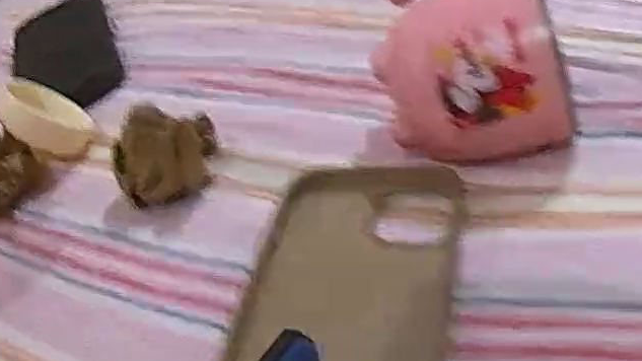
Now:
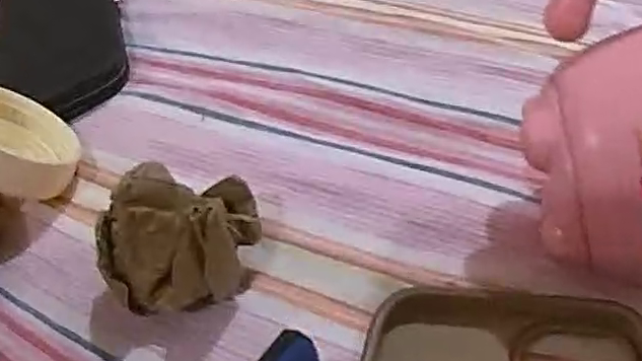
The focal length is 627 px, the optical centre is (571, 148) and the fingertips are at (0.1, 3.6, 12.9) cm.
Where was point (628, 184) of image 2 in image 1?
[428, 79]
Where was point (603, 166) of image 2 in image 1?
[414, 73]
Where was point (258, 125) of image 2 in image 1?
[220, 96]
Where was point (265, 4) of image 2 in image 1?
[220, 20]
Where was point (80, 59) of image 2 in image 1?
[86, 67]
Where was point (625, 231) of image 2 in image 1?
[432, 111]
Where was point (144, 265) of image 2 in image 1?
[142, 164]
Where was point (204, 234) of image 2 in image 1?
[182, 143]
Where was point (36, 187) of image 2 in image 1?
[61, 145]
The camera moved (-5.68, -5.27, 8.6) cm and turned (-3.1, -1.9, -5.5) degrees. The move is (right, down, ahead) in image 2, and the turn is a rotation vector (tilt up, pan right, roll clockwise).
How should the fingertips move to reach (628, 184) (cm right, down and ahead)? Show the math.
In image 1: (428, 79)
Lens distortion: small
Corrected for the turn = (428, 79) rotated by (3.1, 1.9, 5.5) degrees = (458, 33)
Disparity in x = 458 - 628 = -170 px
Pixels from centre = 458 - 571 = -113 px
Depth = (focal length * move right - pixels from centre * move ahead) / disparity = (627 * (-5.68) - (-113) * 8.6) / (-170) = (-3561.36 - (-971.8)) / (-170) = -2589.56 / (-170) = 15.2 cm
Right of the camera = (x - centre x) * depth / focal length = (628 - 571) * 15.2 / 627 = 1.4 cm
Down from the camera = (y - centre y) * depth / focal length = (184 - 148) * 15.2 / 627 = 0.9 cm
Offset = (right, down, depth) - fingertips = (1.4, 0.9, 15.2) - (0.1, 3.6, 12.9) = (1.3, -2.7, 2.3) cm
Between the fingers? no
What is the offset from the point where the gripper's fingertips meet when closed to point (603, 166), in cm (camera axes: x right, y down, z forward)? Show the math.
In image 1: (414, 73)
Lens distortion: small
Corrected for the turn = (414, 73) rotated by (3.1, 1.9, 5.5) degrees = (444, 25)
Disparity in x = 444 - 603 = -159 px
Pixels from centre = 444 - 571 = -127 px
Depth = (focal length * move right - pixels from centre * move ahead) / disparity = (627 * (-5.68) - (-127) * 8.6) / (-159) = (-3561.36 - (-1092.2)) / (-159) = -2469.16 / (-159) = 15.5 cm
Right of the camera = (x - centre x) * depth / focal length = (603 - 571) * 15.5 / 627 = 0.8 cm
Down from the camera = (y - centre y) * depth / focal length = (166 - 148) * 15.5 / 627 = 0.4 cm
Offset = (right, down, depth) - fingertips = (0.8, 0.4, 15.5) - (0.1, 3.6, 12.9) = (0.7, -3.2, 2.6) cm
Between the fingers? no
